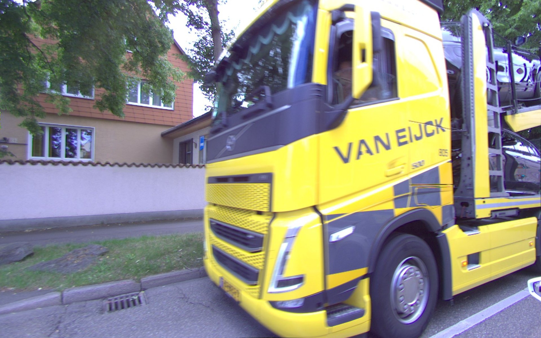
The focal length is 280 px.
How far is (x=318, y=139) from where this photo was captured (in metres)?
2.50

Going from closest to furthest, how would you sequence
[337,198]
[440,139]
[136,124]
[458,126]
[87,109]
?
[337,198] < [440,139] < [458,126] < [87,109] < [136,124]

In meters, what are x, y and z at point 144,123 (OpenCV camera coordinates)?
(-7.89, -2.80, 17.09)

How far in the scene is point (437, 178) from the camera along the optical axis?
2.93 meters

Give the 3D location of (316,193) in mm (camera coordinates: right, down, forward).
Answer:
(393, 196, 2485)

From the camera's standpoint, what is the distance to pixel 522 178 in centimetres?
507

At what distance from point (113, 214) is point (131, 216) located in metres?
0.50

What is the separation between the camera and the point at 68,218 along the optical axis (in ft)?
24.9

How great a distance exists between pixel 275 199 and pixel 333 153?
875 mm

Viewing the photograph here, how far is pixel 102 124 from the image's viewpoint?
15894 millimetres

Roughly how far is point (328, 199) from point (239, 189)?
5.90ft

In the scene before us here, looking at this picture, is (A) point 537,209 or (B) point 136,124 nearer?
(A) point 537,209

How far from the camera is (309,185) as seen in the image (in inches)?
100

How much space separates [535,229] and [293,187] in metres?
4.29

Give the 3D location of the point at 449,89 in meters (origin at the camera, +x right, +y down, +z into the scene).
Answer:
(2.07, -0.91, 3.24)

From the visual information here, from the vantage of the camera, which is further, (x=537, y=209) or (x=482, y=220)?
(x=537, y=209)

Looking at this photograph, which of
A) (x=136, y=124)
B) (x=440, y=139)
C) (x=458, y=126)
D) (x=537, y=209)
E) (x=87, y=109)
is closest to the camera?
(x=440, y=139)

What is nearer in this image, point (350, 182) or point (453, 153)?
point (350, 182)

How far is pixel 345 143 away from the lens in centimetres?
241

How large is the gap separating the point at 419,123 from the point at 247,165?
206 centimetres

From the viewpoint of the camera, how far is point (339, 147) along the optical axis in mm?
2404

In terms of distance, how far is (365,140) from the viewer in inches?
97.1

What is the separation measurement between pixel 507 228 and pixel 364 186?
2.83 metres
